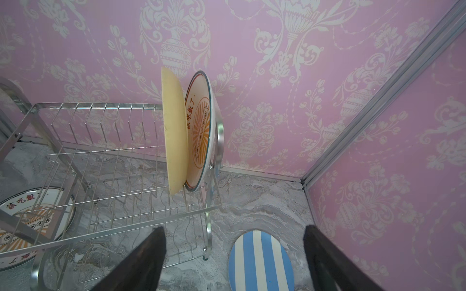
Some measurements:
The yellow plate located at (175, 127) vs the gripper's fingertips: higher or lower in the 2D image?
higher
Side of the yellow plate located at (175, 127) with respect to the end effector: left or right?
left
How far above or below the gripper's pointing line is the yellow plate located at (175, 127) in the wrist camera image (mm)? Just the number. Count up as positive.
+14
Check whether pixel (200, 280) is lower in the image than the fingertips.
yes
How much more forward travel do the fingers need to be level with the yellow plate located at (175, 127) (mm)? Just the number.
123
